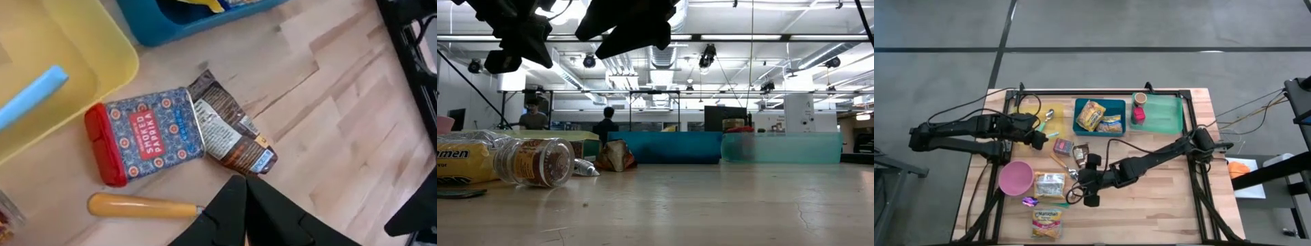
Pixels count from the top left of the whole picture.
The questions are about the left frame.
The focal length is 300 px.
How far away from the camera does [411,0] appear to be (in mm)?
579

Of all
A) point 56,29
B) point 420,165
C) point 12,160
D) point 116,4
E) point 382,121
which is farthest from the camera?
point 420,165

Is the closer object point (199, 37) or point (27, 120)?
point (27, 120)

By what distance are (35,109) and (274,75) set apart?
0.279 metres

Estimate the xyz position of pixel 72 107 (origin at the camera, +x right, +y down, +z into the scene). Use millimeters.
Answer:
(-122, -13, 246)

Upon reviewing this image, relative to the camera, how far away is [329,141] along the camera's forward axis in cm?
44.2

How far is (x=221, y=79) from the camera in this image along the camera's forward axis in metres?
0.343

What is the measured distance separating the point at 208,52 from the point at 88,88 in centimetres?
13.9

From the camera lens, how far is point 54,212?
0.225 metres

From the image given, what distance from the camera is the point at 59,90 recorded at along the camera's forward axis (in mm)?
243

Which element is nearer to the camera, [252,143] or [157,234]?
[157,234]

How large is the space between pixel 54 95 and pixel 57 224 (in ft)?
0.338

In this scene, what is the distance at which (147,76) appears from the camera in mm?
290

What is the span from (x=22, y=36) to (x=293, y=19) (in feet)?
1.135

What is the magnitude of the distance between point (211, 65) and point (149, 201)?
163mm

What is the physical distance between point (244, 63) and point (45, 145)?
0.235 metres

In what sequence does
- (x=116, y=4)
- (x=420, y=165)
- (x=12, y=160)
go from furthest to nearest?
(x=420, y=165)
(x=116, y=4)
(x=12, y=160)

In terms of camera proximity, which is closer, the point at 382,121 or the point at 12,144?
the point at 12,144

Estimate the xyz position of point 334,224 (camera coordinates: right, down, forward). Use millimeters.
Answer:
(167, 146, 417)

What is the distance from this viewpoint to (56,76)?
223 millimetres

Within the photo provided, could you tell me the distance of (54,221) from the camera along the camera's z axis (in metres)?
0.224

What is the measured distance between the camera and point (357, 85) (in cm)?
51.2

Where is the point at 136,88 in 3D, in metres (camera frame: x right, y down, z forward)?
(-0.077, -0.032, 0.282)
